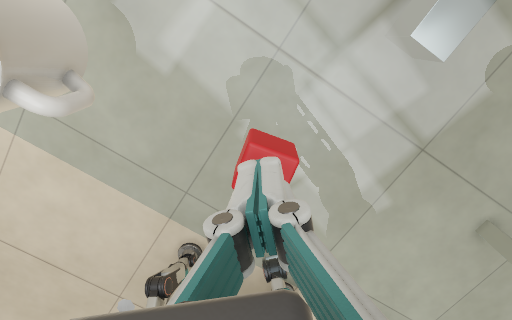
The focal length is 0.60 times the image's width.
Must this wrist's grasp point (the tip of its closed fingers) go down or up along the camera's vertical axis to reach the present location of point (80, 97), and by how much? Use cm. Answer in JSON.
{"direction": "up", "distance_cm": 5.5}

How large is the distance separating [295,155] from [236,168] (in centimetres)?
4.7

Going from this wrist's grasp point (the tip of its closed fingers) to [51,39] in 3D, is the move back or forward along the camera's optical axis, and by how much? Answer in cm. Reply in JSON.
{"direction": "forward", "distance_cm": 2.1}

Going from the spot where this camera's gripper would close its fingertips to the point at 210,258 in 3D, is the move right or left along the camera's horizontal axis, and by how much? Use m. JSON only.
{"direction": "left", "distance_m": 0.019}

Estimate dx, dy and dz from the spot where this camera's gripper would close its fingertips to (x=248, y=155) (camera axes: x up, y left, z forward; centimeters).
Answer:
(1.9, 0.9, 4.8)

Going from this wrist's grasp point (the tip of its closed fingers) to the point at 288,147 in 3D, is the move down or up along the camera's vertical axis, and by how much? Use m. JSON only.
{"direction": "up", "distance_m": 0.026}

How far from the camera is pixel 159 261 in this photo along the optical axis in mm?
1262

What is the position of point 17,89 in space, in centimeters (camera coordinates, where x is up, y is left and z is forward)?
(3.8, 12.7, 16.6)

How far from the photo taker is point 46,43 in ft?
0.620

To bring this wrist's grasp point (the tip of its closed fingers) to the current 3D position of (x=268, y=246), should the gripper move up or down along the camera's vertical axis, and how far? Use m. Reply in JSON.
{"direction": "down", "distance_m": 0.021}

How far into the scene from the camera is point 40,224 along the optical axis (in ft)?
3.962

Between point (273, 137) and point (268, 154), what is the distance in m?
0.032

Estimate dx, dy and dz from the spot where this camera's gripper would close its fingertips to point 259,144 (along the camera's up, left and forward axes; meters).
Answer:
(0.027, 0.001, 0.047)

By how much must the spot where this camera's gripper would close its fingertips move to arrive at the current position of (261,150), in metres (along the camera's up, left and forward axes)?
(0.023, 0.000, 0.046)

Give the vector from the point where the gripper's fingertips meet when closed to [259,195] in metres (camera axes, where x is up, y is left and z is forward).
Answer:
(0.000, 0.002, -0.032)

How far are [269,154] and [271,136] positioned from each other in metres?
0.033

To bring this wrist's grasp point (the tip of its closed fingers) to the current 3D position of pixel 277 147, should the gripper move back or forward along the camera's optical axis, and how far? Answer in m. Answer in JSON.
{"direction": "forward", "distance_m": 0.056}

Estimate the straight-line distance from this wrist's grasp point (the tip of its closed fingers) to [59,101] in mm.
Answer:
126

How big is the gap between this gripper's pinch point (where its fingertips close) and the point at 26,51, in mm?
151

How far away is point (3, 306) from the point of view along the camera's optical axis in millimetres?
1368
